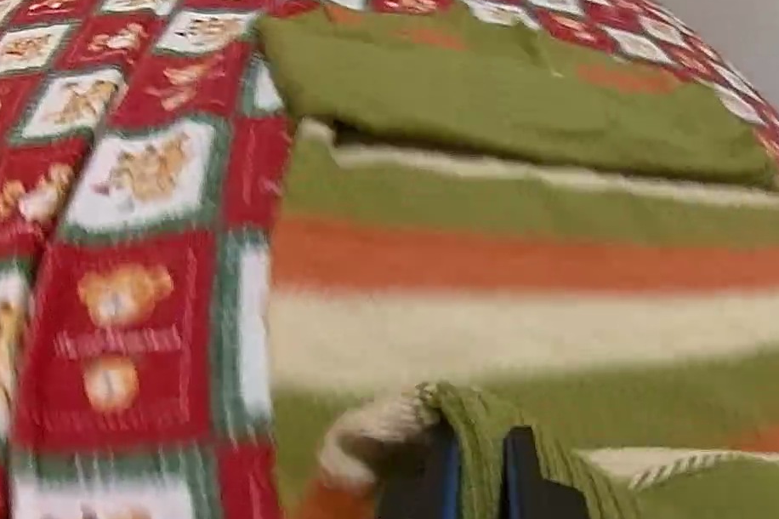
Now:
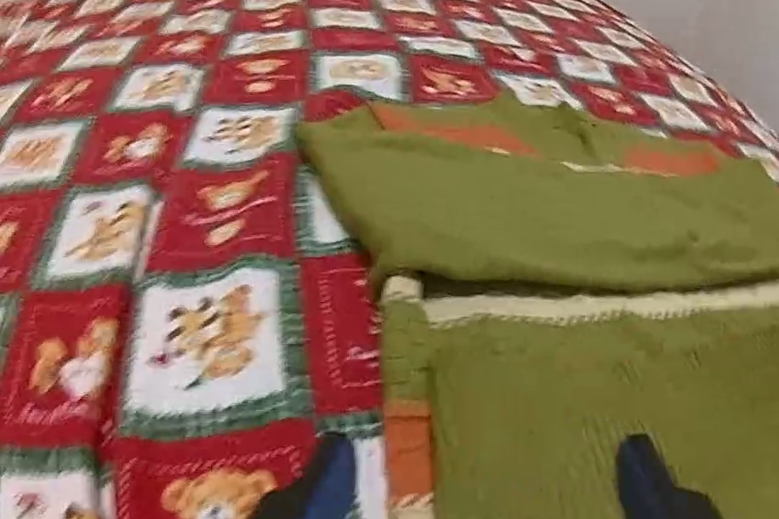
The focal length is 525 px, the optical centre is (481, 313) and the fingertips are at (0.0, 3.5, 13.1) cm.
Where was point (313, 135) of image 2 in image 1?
[268, 27]
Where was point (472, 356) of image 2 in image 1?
[368, 188]
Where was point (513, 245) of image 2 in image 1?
[431, 110]
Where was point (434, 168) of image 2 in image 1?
[371, 53]
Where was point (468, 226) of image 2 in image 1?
[391, 94]
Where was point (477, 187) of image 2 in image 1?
[410, 69]
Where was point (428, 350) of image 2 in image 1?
[326, 177]
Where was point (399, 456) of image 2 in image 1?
[280, 255]
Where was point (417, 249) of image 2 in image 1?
[337, 105]
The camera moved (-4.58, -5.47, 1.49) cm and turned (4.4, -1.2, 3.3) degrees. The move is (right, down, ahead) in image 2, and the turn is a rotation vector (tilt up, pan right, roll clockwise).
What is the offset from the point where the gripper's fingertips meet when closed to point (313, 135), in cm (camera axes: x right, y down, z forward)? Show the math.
In image 1: (268, 27)
Lens distortion: too large to triangulate
Depth by eye ≈ 31.3 cm
Right of the camera ≈ -10.9 cm
Down from the camera ≈ -11.5 cm
Offset = (right, down, depth) - fingertips = (-10.9, -11.5, 31.3) - (0.0, 3.5, 13.1) = (-10.9, -15.0, 18.2) cm
Between the fingers? no
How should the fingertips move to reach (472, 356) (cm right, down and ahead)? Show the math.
In image 1: (368, 188)
Lens distortion: small
With the camera's turn undone = (368, 188) rotated by (-4.4, 1.2, -3.3) degrees = (375, 237)
Disparity in y = 237 - 356 = -119 px
Pixels from centre = 237 - 313 = -76 px
Depth = (focal length * move down - pixels from centre * move ahead) / disparity = (525 * (-5.47) - (-76) * 1.49) / (-119) = (-2871.75 - (-113.24)) / (-119) = -2758.51 / (-119) = 23.2 cm
Right of the camera = (x - centre x) * depth / focal length = (472 - 481) * 23.2 / 525 = -0.4 cm
Down from the camera = (y - centre y) * depth / focal length = (356 - 313) * 23.2 / 525 = 1.9 cm
Offset = (right, down, depth) - fingertips = (-0.4, 1.9, 23.2) - (0.0, 3.5, 13.1) = (-0.4, -1.6, 10.1) cm
Between the fingers? no
